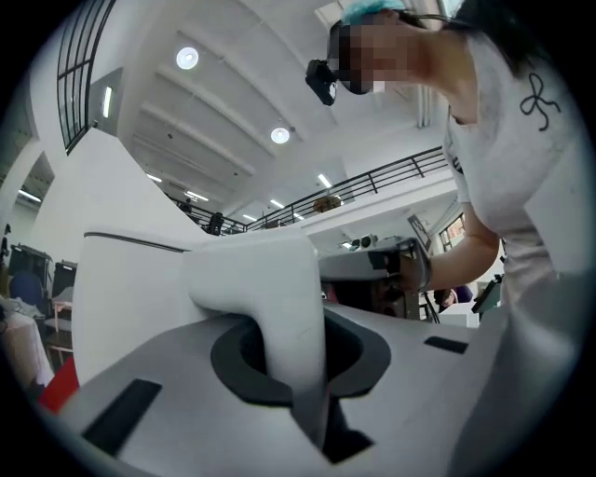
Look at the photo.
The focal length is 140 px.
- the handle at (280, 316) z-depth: 0.08 meters.
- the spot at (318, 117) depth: 3.37 meters.
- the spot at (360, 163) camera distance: 3.58 meters.
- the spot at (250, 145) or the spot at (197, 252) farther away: The spot at (250, 145).
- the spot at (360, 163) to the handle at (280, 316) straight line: 4.51 meters.
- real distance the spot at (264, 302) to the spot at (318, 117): 4.86 meters.
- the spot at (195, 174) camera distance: 4.50 meters.
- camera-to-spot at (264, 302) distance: 0.08 meters.
